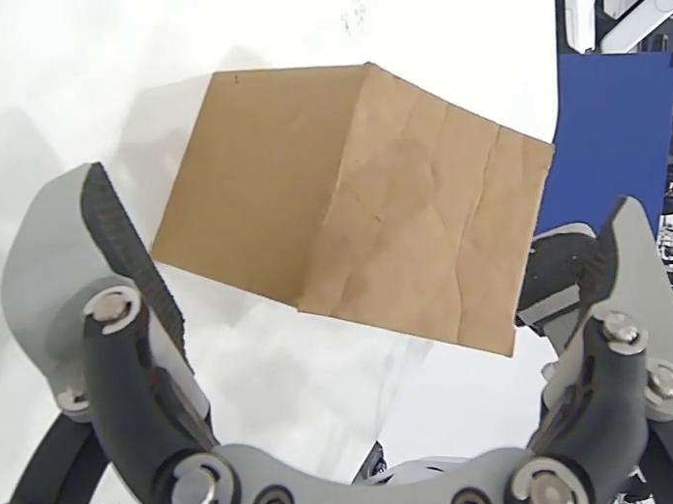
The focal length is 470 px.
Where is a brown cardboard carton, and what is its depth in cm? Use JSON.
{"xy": [348, 205], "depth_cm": 14.5}
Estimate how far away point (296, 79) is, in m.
0.163
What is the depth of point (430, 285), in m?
0.163
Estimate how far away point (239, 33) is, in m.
0.203
